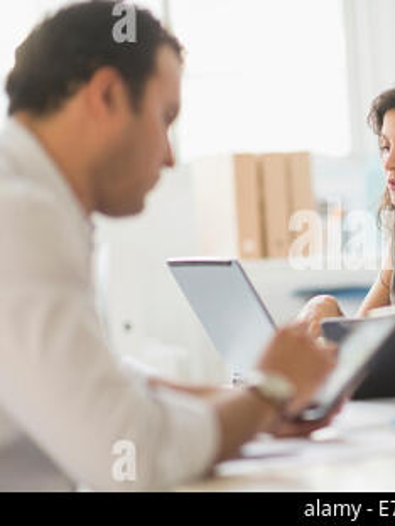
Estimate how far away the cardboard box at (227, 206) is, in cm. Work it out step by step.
Edges: (223, 154), (231, 258)
Real size ≈ 26.1 cm
Apparent size = sqrt((231 - 223)^2 + (258 - 154)^2) = 104 px
Focal length ≈ 1760 px
Depth = focal length * real size / apparent size = 1760 * 26.1 / 104 = 441.7 cm
